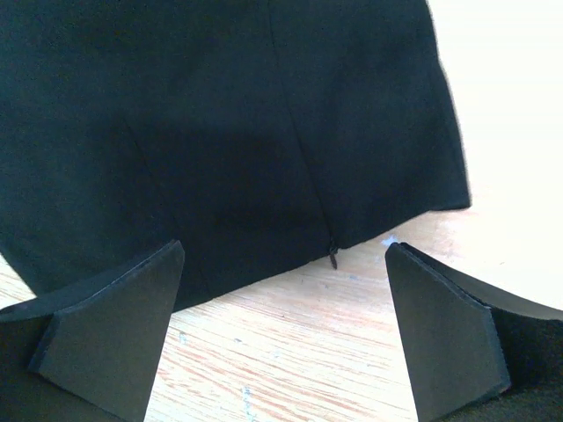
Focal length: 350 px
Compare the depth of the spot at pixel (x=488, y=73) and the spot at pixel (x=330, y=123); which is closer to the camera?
spot at pixel (x=330, y=123)
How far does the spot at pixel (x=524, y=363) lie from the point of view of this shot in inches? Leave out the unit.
2.5
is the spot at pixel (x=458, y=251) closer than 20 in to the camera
yep
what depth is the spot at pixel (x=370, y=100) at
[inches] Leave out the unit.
7.6
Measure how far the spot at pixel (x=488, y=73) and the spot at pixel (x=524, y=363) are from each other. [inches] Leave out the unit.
9.3
